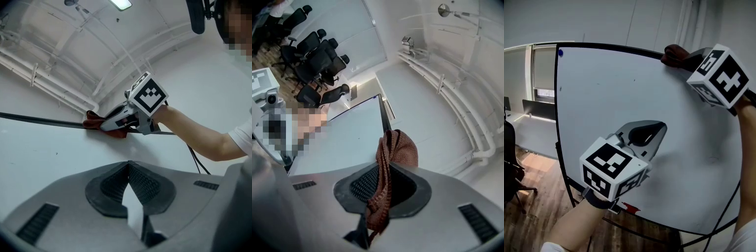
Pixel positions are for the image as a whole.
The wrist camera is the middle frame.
For the point at (433, 154) and the cloth at pixel (391, 158), which is farther from the camera?
A: the point at (433, 154)
B: the cloth at pixel (391, 158)
A
Roughly how far is the cloth at pixel (391, 158) from the point at (367, 85) in the actual scene?
A: 2.91 m
B: 1.68 m
A
please estimate depth for the point at (326, 66)
A: 3.26 m
B: 1.48 m
C: 7.17 m
B
How far from the camera would you say the point at (437, 153) is?
A: 0.43 m
B: 0.93 m
B
Say whether the point at (336, 82) sits closer to the lens than the point at (327, 116) does.
A: No
B: Yes
A
Is the distance from the camera to the point at (367, 85) greater than the distance to the point at (333, 94)?
A: Yes
B: No
A
Calculate the distance from the point at (333, 94) to the point at (336, 82).
A: 2.18 m
B: 0.84 m
C: 1.35 m
C
